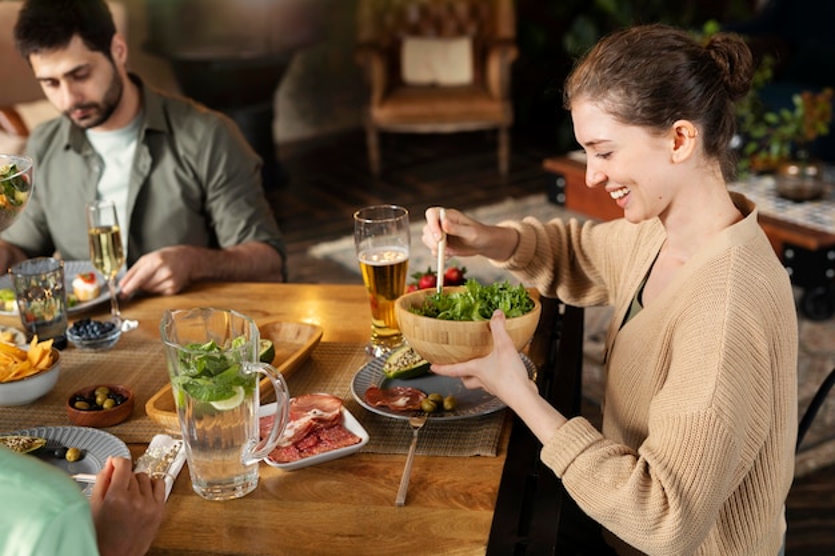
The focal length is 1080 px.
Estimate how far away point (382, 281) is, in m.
1.707
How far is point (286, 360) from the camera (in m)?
1.652
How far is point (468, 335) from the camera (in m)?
1.396
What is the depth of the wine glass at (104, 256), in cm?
188.7
